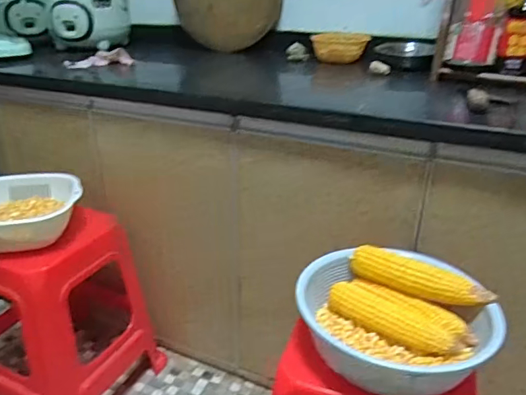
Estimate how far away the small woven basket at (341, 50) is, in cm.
131.0
